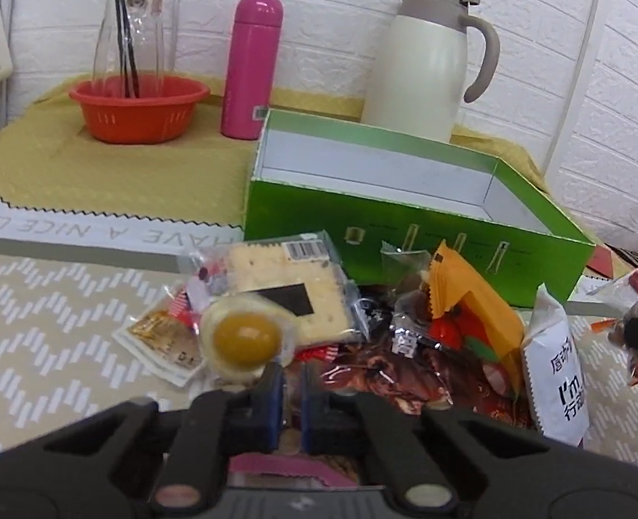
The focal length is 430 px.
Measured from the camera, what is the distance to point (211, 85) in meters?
0.59

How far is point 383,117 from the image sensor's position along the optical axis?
21.60 inches

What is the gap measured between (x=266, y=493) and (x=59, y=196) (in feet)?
1.23

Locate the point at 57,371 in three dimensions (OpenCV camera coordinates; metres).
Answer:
(-0.137, 0.059, 0.189)

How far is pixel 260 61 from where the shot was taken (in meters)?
0.51

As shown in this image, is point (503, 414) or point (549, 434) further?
point (503, 414)

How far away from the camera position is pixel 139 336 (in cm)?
22.4

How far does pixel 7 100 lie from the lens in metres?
0.55

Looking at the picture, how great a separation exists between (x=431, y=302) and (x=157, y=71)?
46.2cm

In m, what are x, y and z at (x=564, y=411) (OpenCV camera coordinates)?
(0.128, 0.078, 0.185)

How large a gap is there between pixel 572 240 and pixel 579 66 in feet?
1.72

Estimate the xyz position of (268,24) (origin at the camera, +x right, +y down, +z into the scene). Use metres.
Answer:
(-0.063, -0.301, 0.486)

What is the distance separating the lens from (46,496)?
1.94 inches

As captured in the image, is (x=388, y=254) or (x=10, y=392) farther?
(x=388, y=254)

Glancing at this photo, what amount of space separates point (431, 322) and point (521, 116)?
23.78 inches

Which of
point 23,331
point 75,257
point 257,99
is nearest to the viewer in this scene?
point 23,331

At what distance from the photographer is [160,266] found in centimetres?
28.4

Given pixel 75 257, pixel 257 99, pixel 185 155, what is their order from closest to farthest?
pixel 75 257 → pixel 185 155 → pixel 257 99

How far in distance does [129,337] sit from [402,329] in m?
0.15

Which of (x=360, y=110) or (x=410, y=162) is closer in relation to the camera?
(x=410, y=162)

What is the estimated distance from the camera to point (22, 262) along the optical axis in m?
0.25

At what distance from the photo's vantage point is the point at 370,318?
0.759ft

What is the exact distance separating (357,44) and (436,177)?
0.850 ft
